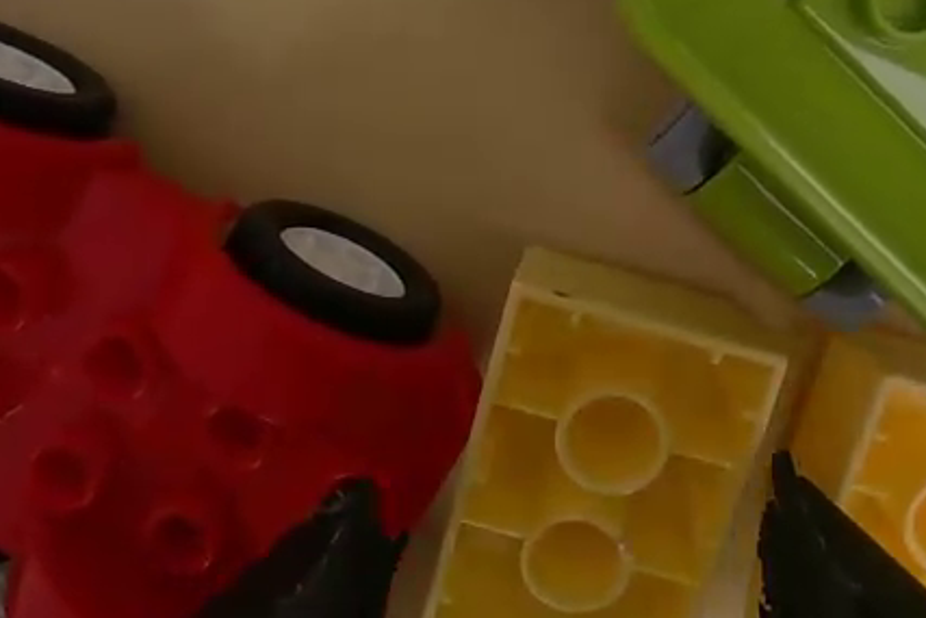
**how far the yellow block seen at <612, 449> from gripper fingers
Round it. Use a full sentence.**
Measured at the fingertips, my distance to the yellow block seen at <612, 449> is 1 centimetre.

